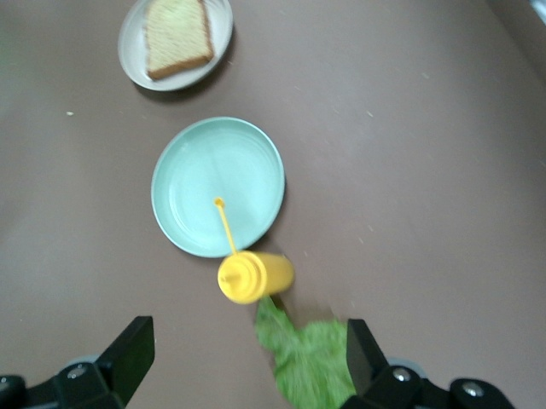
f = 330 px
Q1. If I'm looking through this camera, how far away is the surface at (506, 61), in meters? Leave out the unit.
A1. 0.411

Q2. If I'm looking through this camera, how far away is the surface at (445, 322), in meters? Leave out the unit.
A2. 0.376

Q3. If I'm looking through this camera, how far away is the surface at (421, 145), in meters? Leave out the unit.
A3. 0.419

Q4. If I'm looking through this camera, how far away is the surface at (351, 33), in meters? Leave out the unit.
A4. 0.473

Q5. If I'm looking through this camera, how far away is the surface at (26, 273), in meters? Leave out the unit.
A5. 0.541

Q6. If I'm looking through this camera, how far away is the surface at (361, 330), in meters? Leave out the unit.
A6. 0.133

